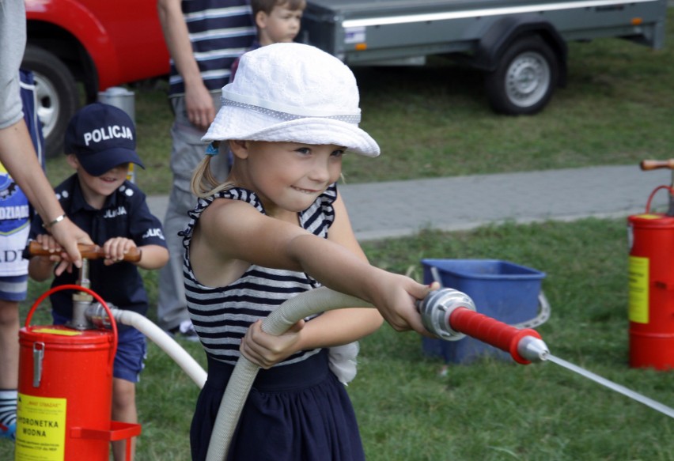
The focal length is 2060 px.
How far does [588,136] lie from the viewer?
19391 mm

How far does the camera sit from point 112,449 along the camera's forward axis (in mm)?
6949

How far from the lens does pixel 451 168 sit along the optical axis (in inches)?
671

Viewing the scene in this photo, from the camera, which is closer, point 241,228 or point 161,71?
point 241,228

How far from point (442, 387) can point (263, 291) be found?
4.26 metres

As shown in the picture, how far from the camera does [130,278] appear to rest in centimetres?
696

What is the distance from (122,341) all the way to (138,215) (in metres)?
0.43

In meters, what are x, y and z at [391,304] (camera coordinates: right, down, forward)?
(0.09, 0.12, 3.32)

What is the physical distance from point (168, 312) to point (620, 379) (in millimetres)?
2404

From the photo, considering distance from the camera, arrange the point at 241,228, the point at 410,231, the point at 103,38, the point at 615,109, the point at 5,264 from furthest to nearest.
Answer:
1. the point at 615,109
2. the point at 103,38
3. the point at 410,231
4. the point at 5,264
5. the point at 241,228

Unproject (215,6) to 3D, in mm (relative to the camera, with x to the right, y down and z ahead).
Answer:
(-569, -1049, 9648)

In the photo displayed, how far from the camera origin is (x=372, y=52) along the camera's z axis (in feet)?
62.8

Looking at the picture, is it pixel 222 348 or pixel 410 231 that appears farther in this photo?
pixel 410 231

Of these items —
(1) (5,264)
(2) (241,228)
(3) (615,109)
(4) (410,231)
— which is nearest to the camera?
(2) (241,228)

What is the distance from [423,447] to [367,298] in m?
4.00

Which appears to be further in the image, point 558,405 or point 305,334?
point 558,405

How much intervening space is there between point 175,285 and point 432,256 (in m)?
2.39

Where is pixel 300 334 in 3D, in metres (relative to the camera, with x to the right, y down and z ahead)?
(-0.08, 0.22, 4.33)

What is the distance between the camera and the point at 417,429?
774 centimetres

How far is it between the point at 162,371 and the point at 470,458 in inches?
82.0

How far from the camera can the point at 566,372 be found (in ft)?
29.2

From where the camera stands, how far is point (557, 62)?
67.9ft

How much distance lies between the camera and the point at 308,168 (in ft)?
13.9
